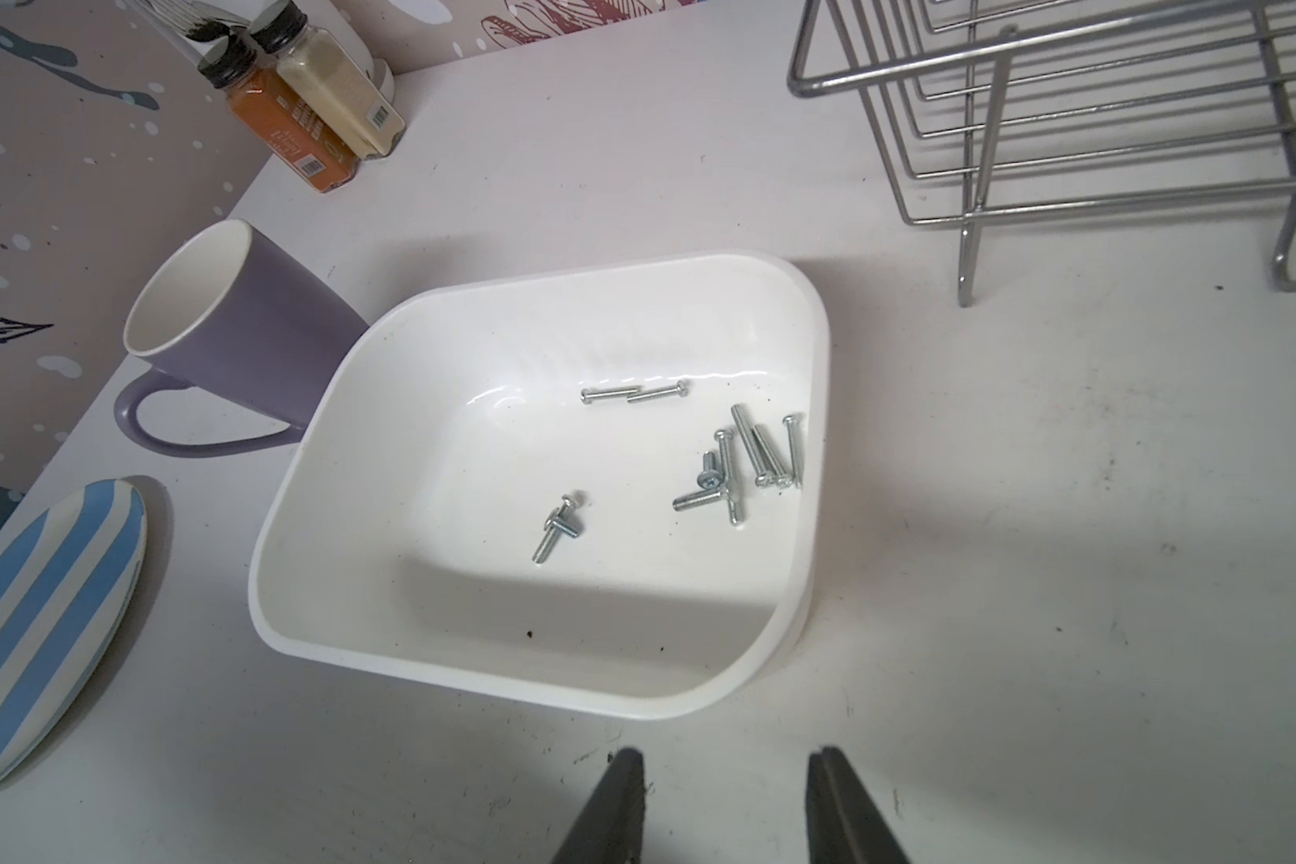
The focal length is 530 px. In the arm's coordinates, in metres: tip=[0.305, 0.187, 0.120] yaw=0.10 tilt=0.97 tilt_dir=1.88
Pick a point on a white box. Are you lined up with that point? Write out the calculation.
White box: pixel (354, 460)
Going straight down, the gripper lands at: (814, 771)
Error right in the image ≈ -0.213 m
Error up in the image ≈ 0.125 m
Image right, in the arm's axes = (cos(yaw), sin(yaw)) = (cos(0.10), sin(0.10)) = (0.995, 0.100)
Image up, in the arm's axes = (-sin(yaw), cos(yaw)) = (-0.100, 0.995)
Move = error right × image right + error up × image up = -0.213 × (0.995, 0.100) + 0.125 × (-0.100, 0.995) = (-0.224, 0.103) m
New position = tip + move = (0.305, 0.187) + (-0.224, 0.103) = (0.081, 0.290) m
Length of the move = √((-0.224)² + 0.103²) = 0.247 m
Lined up (within 0.02 m)? 0.247 ≥ 0.02, so no
